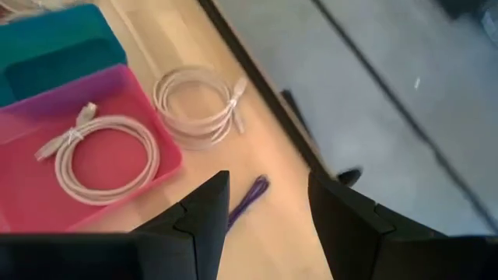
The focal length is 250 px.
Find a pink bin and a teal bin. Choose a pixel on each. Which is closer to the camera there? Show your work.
Pink bin: pixel (39, 209), depth ≈ 35.9 cm
Teal bin: pixel (59, 45), depth ≈ 44.1 cm
Compare the depths: 35.9 < 44.1
Closer to the camera: pink bin
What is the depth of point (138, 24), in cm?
48.9
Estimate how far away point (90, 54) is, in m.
0.45
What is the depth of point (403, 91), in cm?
173.7
